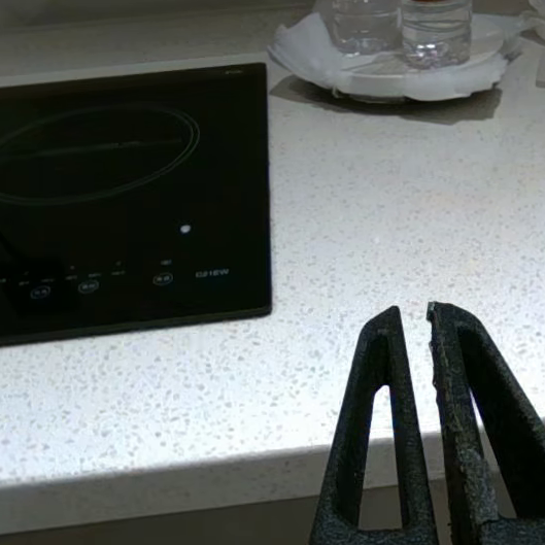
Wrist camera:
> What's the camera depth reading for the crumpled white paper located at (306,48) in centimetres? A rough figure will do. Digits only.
61
